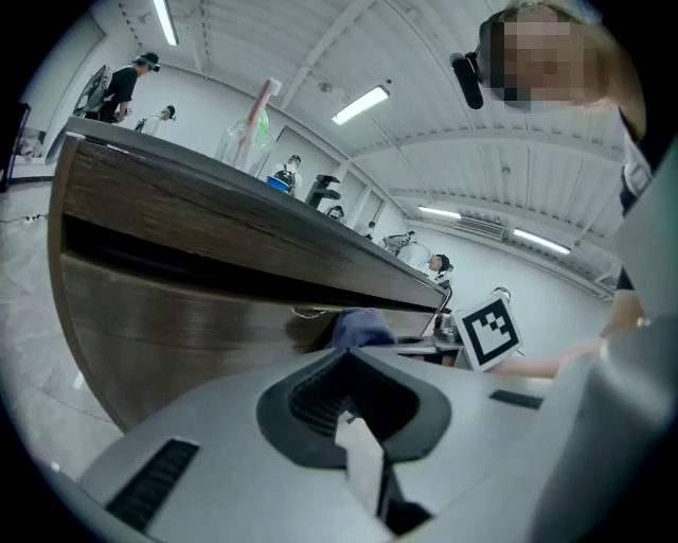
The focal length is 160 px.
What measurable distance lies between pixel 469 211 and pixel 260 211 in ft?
15.07

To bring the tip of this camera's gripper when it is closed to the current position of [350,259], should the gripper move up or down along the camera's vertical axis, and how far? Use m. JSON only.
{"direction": "up", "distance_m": 0.066}

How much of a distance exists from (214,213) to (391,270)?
21.9 centimetres

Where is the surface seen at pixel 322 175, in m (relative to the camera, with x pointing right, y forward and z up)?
(-0.069, 0.517, 0.338)

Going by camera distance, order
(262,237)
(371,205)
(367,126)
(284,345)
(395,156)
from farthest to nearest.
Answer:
(371,205)
(395,156)
(367,126)
(284,345)
(262,237)

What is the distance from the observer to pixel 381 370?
7.3 centimetres

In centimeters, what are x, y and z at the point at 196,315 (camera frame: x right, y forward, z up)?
(-12.1, 10.3, -3.7)

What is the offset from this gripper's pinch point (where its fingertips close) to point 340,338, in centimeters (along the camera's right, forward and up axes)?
(-1.0, 6.7, -2.6)

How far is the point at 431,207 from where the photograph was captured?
142.85 inches

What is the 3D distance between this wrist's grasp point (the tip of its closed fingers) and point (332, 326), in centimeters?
10.5

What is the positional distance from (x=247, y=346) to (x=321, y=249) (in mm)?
126

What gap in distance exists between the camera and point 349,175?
376.4 centimetres

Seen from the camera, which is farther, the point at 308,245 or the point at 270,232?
the point at 308,245

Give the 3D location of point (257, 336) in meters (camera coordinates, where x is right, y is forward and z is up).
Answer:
(-0.086, 0.147, -0.068)

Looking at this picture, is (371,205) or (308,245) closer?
(308,245)

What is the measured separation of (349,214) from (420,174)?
79.65 inches

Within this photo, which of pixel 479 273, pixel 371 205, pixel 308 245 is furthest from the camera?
pixel 371 205

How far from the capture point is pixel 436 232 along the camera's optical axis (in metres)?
4.30

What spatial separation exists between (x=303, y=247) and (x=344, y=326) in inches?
4.05

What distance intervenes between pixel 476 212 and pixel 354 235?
14.646 feet

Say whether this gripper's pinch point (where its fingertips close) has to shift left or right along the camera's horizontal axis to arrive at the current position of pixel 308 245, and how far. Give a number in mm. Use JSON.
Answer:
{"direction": "left", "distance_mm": 38}

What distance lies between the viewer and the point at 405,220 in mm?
5059

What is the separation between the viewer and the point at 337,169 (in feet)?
11.80

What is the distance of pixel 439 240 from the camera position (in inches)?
165.77

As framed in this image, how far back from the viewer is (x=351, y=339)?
0.17 meters

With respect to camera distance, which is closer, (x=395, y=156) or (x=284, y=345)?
(x=284, y=345)

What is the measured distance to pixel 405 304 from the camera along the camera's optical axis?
1.145ft
